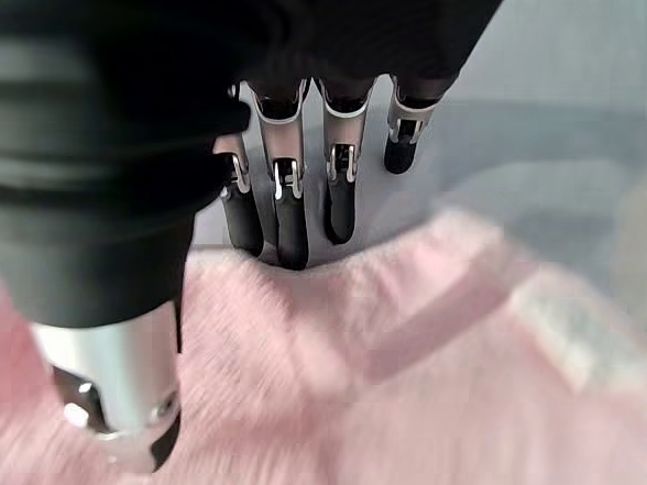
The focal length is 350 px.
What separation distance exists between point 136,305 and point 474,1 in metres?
0.090

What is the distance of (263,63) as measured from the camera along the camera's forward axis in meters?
0.069

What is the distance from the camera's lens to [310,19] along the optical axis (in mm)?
67

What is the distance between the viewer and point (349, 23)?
0.235ft

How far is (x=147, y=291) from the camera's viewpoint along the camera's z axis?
0.063 metres

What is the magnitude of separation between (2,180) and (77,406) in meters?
0.045

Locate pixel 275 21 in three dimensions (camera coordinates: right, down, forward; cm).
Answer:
(-0.8, -3.9, 6.3)

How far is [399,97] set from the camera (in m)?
0.137

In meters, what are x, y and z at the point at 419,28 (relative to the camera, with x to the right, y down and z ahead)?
(0.020, -0.045, 0.077)

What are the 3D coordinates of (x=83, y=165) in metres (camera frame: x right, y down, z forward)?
(-0.034, -0.011, 0.049)

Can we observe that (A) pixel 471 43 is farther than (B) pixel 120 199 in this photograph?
Yes

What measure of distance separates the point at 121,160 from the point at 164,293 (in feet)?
0.091

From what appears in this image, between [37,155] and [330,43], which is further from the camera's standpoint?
[330,43]

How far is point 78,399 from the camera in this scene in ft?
0.216

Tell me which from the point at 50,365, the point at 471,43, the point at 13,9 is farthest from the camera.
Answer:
the point at 471,43

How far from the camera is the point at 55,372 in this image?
0.213 feet

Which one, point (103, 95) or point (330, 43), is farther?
point (330, 43)

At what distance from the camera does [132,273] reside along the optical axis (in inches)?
2.32

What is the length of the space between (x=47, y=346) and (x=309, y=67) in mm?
79

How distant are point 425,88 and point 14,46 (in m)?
0.113

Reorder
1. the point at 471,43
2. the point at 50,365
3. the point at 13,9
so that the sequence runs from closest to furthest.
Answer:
1. the point at 13,9
2. the point at 50,365
3. the point at 471,43

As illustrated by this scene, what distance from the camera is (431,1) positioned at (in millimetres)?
71
